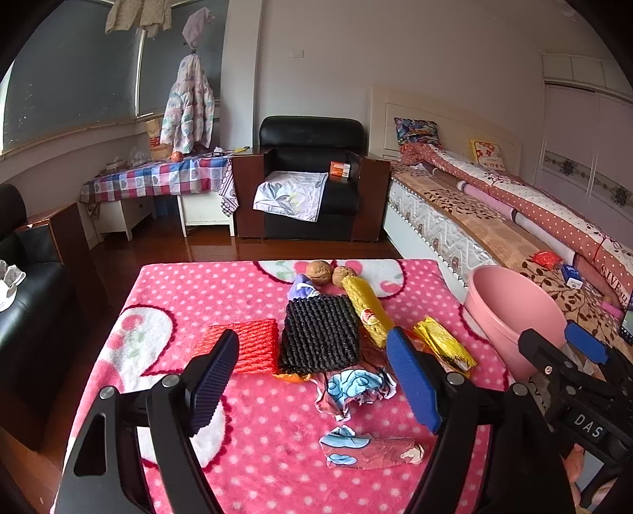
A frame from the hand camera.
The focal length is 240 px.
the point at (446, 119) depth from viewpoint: 158 centimeters
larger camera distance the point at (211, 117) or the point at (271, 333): The point at (211, 117)
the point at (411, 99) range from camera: 151 centimeters
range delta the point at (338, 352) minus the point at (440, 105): -132 centimeters
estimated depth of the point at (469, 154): 172 centimeters
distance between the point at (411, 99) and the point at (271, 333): 210 centimeters
